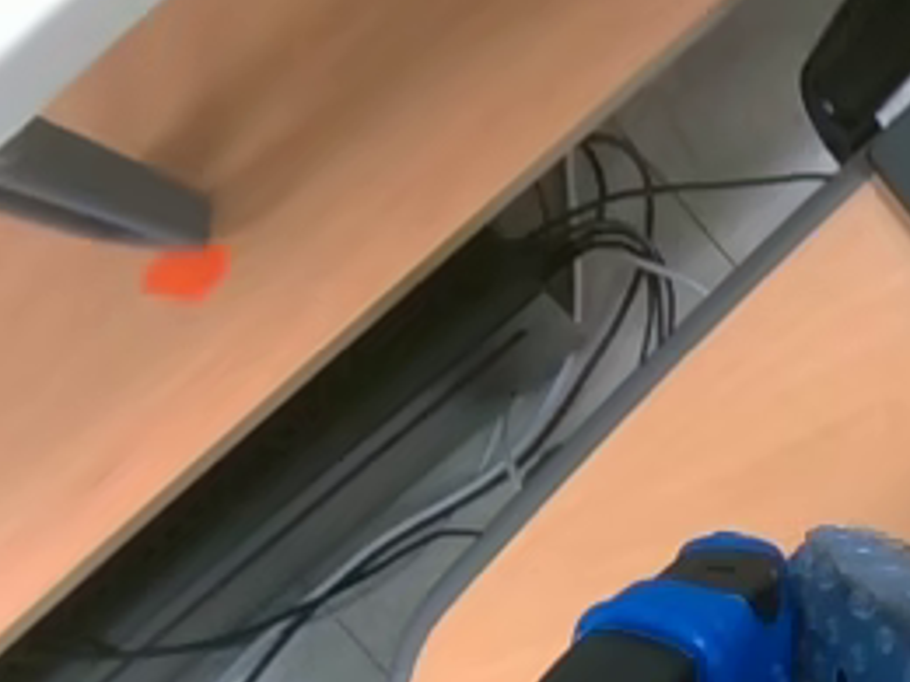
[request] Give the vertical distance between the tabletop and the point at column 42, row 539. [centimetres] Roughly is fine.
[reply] 0 cm
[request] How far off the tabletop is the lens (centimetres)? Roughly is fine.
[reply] 44 cm
